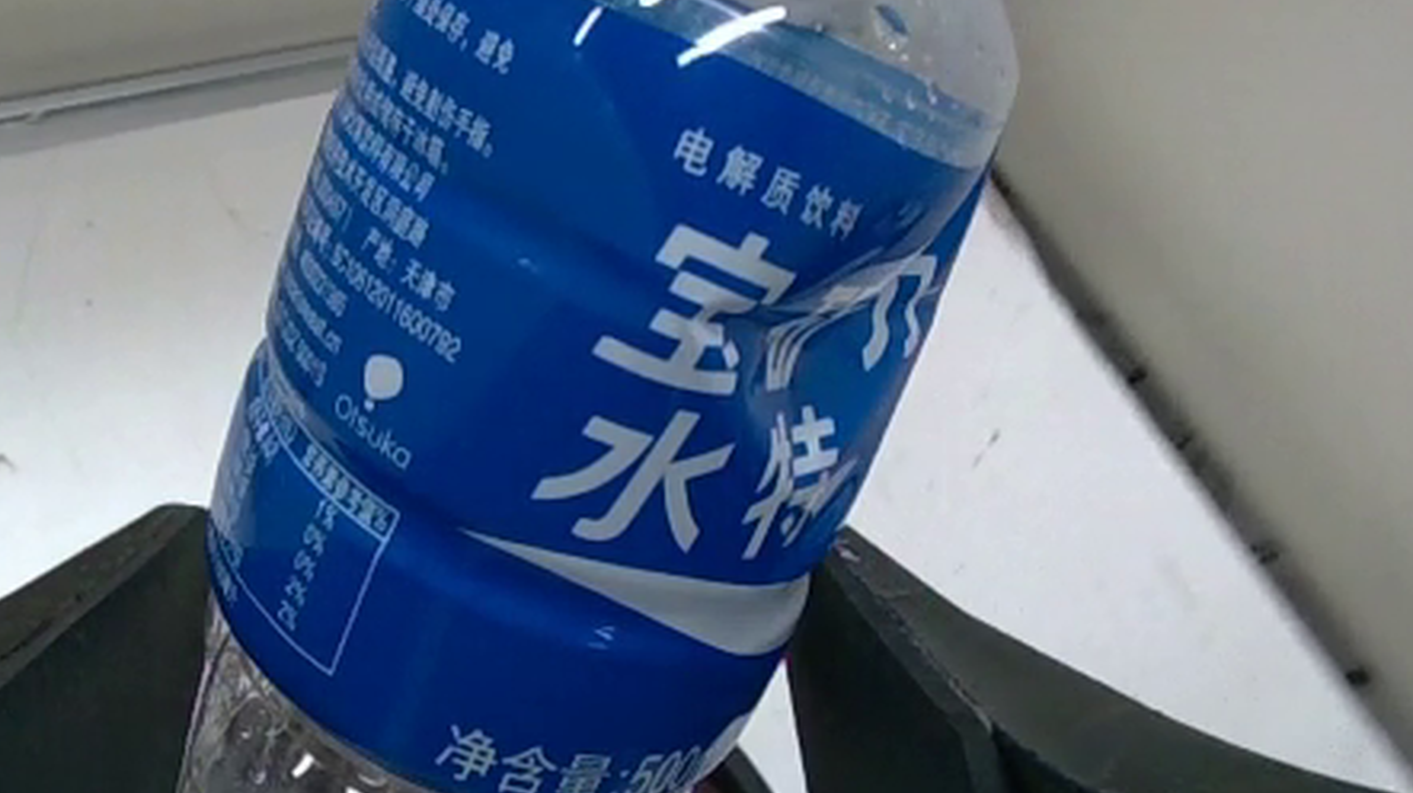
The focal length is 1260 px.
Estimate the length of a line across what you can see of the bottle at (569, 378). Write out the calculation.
Physical size ≈ 5.7 cm
Opposite edges: (279, 270), (857, 486)
Size in pixels = √((857 - 279)² + (486 - 270)²) = 617 px
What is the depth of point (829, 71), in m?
0.095
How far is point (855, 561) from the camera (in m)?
0.124
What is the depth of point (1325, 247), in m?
0.697
